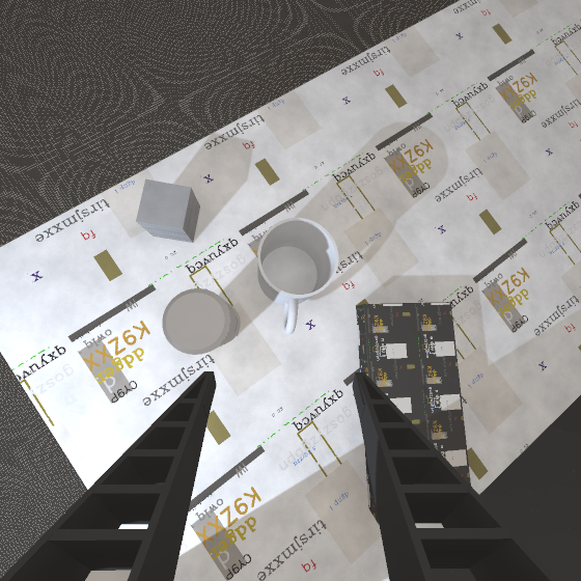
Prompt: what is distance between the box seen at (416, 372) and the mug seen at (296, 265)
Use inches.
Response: 8.0in

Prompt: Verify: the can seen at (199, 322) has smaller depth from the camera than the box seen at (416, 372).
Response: yes

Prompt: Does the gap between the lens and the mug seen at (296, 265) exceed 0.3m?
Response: yes

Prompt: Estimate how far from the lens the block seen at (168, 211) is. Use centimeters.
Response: 31.0cm

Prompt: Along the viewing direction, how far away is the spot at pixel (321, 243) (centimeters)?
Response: 30.9cm

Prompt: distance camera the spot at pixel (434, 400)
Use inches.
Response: 13.3in

